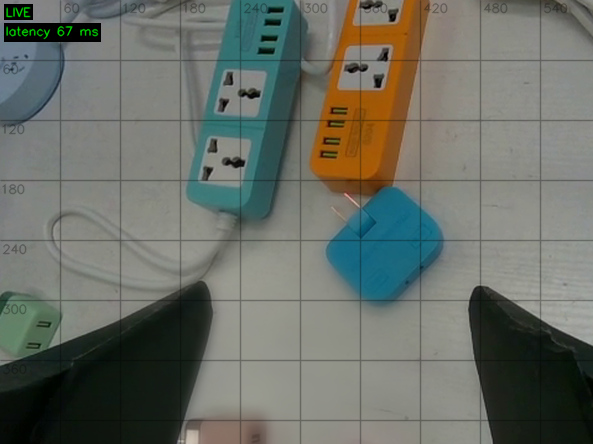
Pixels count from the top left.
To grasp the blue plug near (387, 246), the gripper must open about 0.064 metres.
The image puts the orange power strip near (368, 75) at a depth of 0.318 metres.
